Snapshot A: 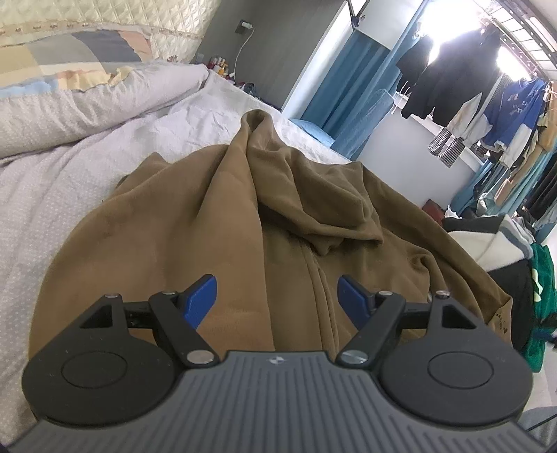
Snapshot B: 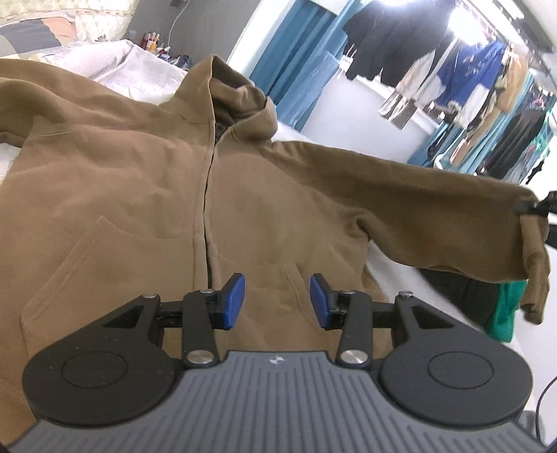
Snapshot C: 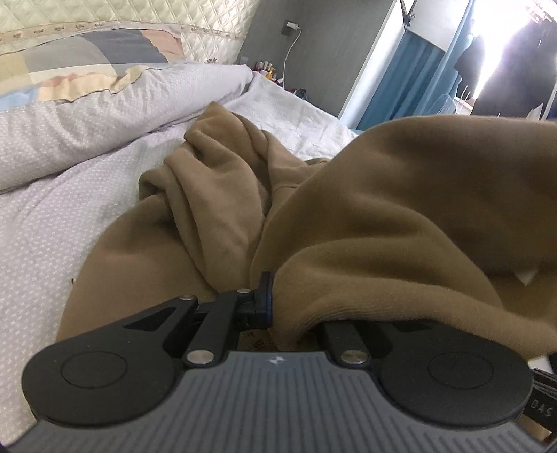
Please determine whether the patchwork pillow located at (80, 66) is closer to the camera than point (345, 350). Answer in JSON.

{"value": false}

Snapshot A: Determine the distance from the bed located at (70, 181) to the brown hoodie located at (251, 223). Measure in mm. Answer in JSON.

{"value_mm": 241}

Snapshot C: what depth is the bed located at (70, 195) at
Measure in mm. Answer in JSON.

{"value_mm": 197}

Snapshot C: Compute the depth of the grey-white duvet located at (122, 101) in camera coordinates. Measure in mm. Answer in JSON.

{"value_mm": 270}

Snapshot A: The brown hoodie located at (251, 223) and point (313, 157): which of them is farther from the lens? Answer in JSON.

{"value": "point (313, 157)"}

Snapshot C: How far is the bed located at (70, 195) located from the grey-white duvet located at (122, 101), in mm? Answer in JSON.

{"value_mm": 150}

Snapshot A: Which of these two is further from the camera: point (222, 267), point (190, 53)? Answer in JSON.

{"value": "point (190, 53)"}

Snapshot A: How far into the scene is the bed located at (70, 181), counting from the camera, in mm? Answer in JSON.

{"value_mm": 246}

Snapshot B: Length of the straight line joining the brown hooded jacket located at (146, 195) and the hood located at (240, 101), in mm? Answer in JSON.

{"value_mm": 398}

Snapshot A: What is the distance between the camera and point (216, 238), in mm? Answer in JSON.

{"value_mm": 253}

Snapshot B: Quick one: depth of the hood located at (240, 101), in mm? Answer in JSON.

{"value_mm": 598}

